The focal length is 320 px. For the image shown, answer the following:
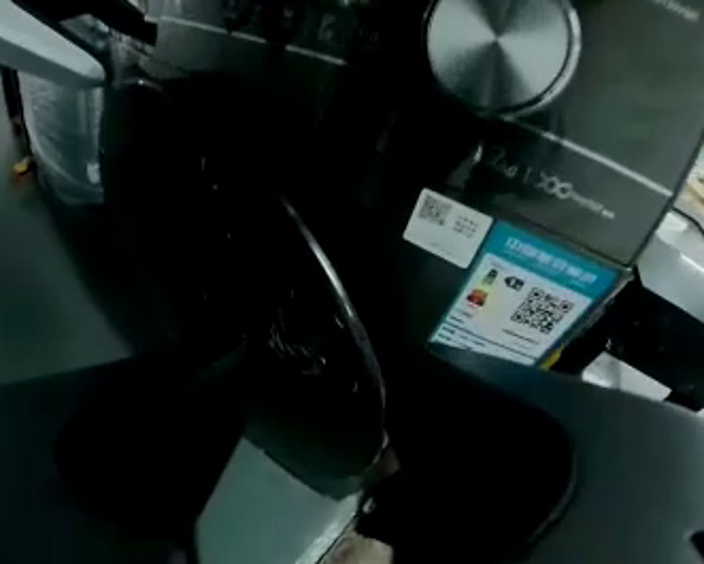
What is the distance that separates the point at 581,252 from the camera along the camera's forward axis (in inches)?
5.46

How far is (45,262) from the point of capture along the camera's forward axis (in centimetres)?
73.7

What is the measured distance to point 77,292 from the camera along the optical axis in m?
0.725

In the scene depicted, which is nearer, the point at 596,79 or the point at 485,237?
the point at 596,79

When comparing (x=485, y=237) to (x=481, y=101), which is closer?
(x=481, y=101)

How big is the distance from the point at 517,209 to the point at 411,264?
6.6 centimetres

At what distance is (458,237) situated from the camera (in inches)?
6.43

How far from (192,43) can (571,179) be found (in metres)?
0.269

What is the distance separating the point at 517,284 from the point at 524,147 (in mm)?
70

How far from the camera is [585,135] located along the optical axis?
0.108m

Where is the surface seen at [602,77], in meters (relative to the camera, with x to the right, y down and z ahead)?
(0.102, -0.071, 0.093)

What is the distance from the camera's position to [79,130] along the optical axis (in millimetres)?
549

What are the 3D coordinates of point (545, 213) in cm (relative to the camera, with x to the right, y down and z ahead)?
(9.0, -2.7, 13.7)

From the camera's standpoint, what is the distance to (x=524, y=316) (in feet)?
0.564

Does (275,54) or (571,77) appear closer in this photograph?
(571,77)

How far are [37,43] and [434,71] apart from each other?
0.209 meters

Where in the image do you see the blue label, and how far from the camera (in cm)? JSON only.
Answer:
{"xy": [532, 296], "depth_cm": 16.3}

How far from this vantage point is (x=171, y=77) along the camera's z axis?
0.215m
